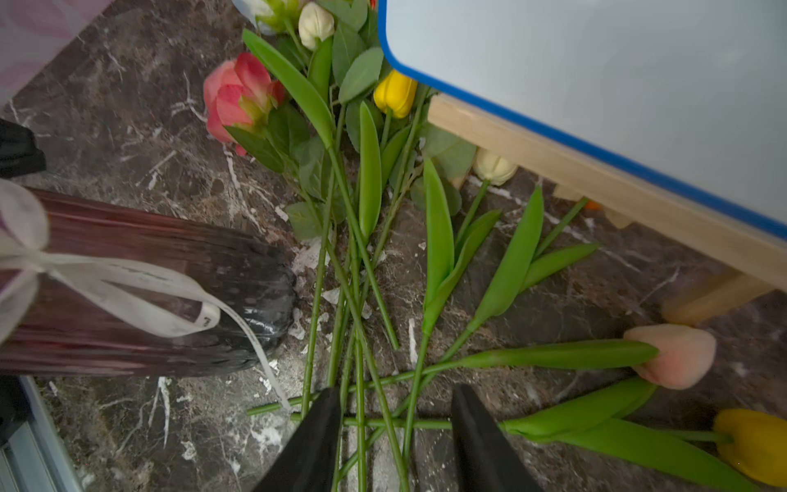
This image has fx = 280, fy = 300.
Estimate the left/right move needed to align the gripper with the stem at [485, 183]. Roughly is fine.
Should be 8 cm right.
Checking alignment with the pink tulip at [681, 363]: does the arm go left or right?
Pretty sure it's right.
pointing at the blue-edged whiteboard at [654, 84]: required horizontal and vertical move
Roughly is fine.
That's 11 cm right and 9 cm up.
I'd like to know the vertical offset, gripper frame, from my fingers' line to the stem at [485, 183]. Roughly is fine.
3 cm up in the tool frame.
By how much should the gripper move forward to bring its tips level with the pink tulip at [681, 363]? Roughly is fine.
Looks like 6 cm.
